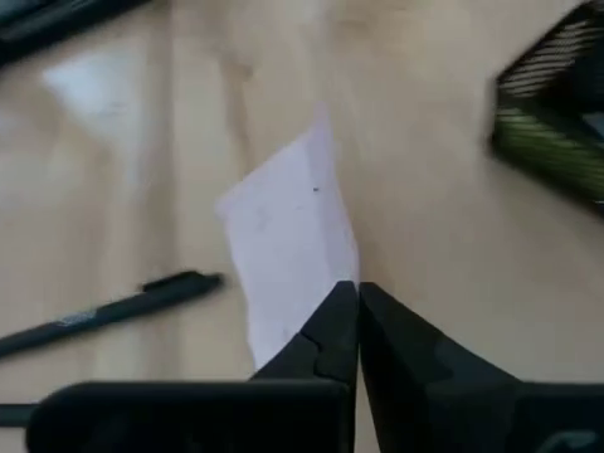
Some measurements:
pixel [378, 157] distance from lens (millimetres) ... 193
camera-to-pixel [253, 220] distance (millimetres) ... 196
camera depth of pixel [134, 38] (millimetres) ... 328
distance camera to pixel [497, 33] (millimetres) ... 208
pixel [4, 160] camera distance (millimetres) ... 299
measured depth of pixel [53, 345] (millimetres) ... 201
